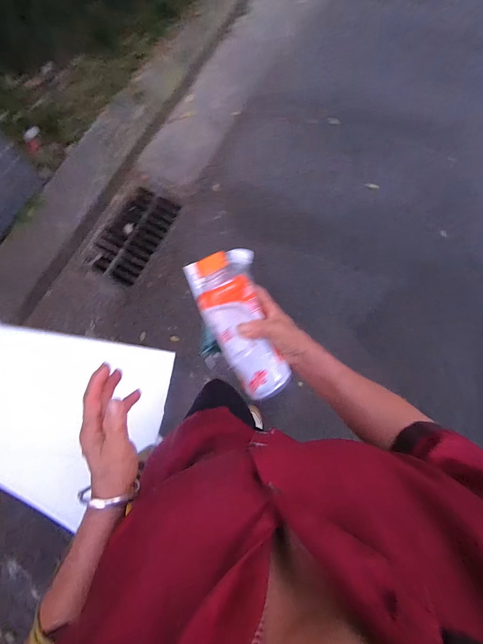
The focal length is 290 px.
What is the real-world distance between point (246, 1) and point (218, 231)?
1.371 m

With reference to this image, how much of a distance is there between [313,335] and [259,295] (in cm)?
110.3

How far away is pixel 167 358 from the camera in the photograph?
42.18 inches

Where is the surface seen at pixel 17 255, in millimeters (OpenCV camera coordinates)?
(-906, -267, 1165)

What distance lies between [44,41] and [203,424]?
1814 mm

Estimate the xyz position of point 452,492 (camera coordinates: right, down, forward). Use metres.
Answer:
(0.163, 0.131, 0.222)

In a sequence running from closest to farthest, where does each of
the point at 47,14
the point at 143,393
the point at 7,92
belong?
the point at 143,393, the point at 7,92, the point at 47,14

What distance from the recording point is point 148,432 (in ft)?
3.527

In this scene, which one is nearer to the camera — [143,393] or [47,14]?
[143,393]

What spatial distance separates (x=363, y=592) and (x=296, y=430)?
1175 millimetres

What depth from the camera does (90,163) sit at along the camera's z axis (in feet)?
4.242

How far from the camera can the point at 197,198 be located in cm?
137.1

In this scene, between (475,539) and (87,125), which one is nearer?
(475,539)

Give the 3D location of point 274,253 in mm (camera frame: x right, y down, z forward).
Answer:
(168, -343, 1451)

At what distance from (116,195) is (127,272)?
373 millimetres

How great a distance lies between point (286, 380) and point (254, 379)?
0.151 feet

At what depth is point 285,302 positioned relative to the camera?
146.8 cm

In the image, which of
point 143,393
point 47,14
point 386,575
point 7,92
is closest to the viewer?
point 386,575

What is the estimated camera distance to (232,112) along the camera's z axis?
145.9 centimetres

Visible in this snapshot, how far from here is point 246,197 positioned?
1377 mm

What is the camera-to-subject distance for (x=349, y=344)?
1.426m

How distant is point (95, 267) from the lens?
129.1 centimetres

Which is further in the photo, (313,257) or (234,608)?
(313,257)
